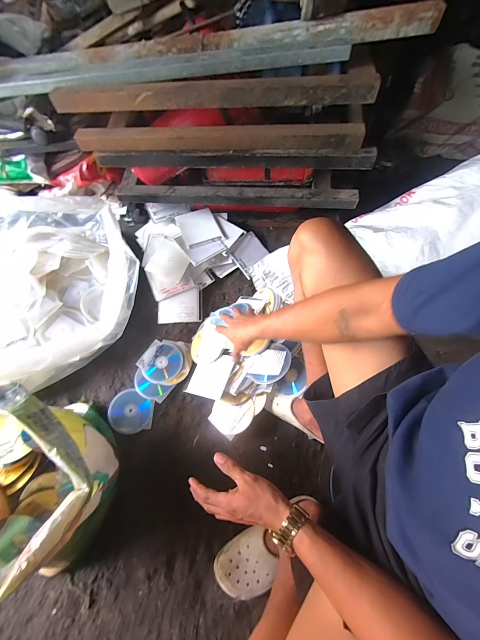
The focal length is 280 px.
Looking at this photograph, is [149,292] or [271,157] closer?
[271,157]

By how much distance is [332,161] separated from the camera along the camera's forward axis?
686mm

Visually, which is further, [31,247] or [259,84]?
[31,247]

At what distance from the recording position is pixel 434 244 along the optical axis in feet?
2.51

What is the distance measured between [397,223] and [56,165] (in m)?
1.03

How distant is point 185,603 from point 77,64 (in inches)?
47.62

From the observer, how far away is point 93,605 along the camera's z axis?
21.91 inches

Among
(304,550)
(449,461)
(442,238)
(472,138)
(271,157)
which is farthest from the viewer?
(472,138)

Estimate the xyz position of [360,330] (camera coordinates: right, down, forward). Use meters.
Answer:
(0.171, 0.016, 0.402)

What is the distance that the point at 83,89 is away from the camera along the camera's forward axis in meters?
0.62

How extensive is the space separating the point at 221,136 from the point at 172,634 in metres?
1.08

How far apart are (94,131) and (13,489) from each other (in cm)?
83.9

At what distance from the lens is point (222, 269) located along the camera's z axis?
915mm

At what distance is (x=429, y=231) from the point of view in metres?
0.77

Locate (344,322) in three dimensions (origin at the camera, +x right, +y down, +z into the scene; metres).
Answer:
(0.153, 0.005, 0.412)

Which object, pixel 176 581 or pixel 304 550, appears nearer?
pixel 304 550

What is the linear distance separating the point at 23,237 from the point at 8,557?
778 millimetres

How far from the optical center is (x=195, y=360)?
787 millimetres

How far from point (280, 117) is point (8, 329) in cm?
88.5

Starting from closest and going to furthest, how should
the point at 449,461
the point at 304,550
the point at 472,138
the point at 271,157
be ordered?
1. the point at 449,461
2. the point at 304,550
3. the point at 271,157
4. the point at 472,138

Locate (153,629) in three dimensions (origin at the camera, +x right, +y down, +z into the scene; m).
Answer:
(-0.174, 0.623, 0.540)

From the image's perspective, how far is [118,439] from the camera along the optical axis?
704 mm

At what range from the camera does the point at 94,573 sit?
1.914ft
